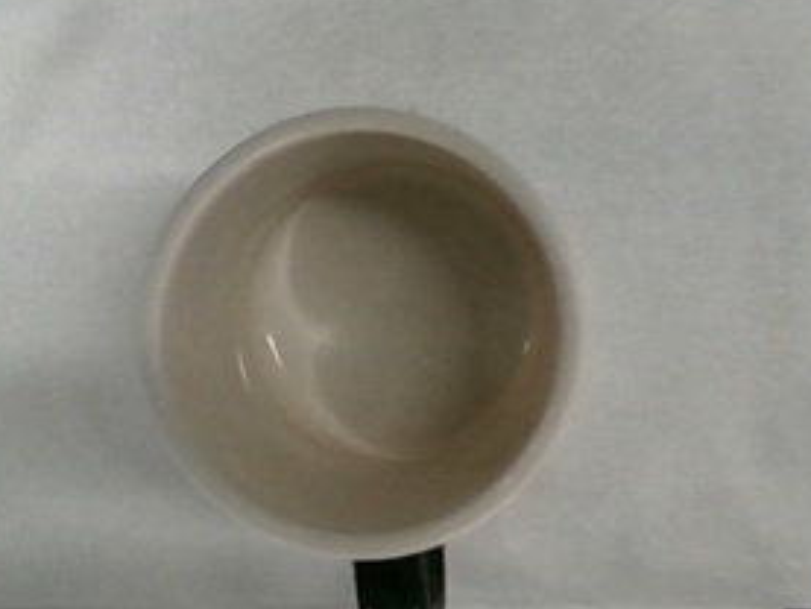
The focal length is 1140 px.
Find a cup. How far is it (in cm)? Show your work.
Pixel: (361, 303)
Edge pixels: (250, 523), (470, 140)
Span in pixels = √((470 − 250)² + (523 − 140)²) = 442 px
Actual span ≈ 11.6 cm
Distance = focal length × actual span / span in pixels = 1140 × 11.6 / 442 = 29.9 cm
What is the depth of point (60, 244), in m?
0.324
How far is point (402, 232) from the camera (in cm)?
32.0
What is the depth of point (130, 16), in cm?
32.6
